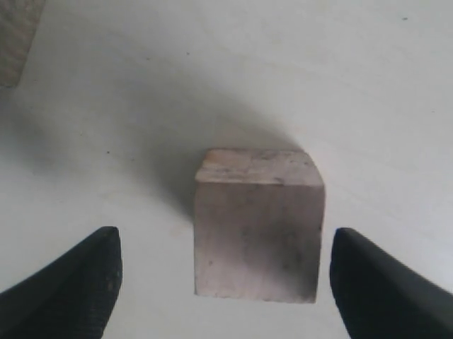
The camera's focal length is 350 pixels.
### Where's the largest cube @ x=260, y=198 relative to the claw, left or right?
right

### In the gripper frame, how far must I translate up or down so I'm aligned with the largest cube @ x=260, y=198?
2.4 cm up

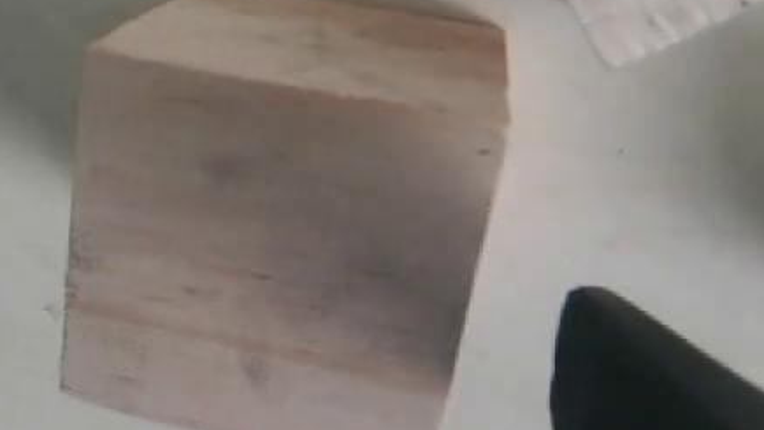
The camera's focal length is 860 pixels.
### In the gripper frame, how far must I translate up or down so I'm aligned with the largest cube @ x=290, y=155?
2.4 cm up

